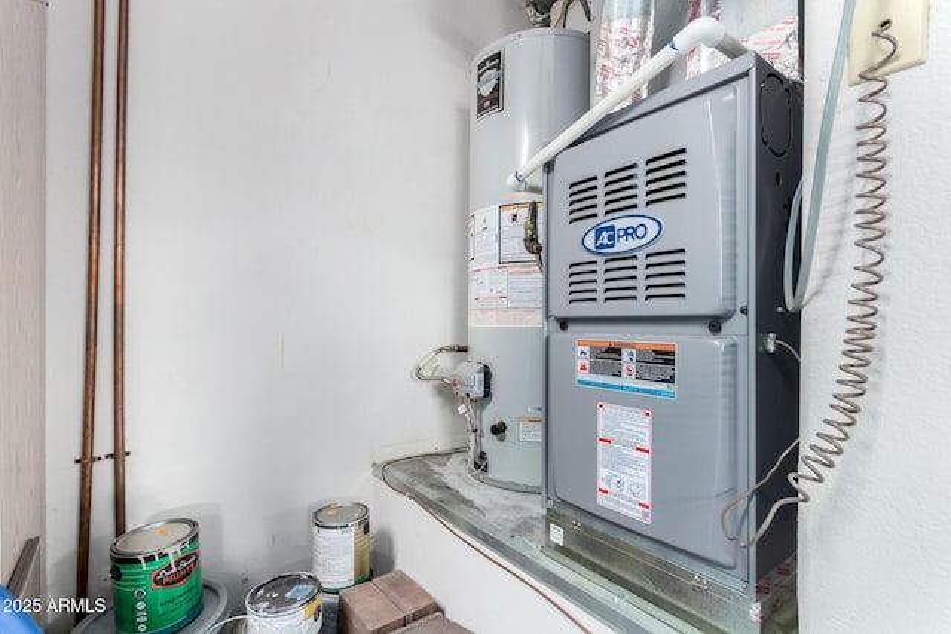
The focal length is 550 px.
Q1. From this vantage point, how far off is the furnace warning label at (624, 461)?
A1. 0.902 m.

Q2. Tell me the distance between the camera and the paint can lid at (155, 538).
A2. 1.175 m.

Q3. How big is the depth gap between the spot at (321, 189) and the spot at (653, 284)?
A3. 0.703 m.

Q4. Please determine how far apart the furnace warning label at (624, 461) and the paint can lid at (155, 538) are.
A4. 1.001 m.

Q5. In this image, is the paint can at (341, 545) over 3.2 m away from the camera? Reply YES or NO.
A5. NO.

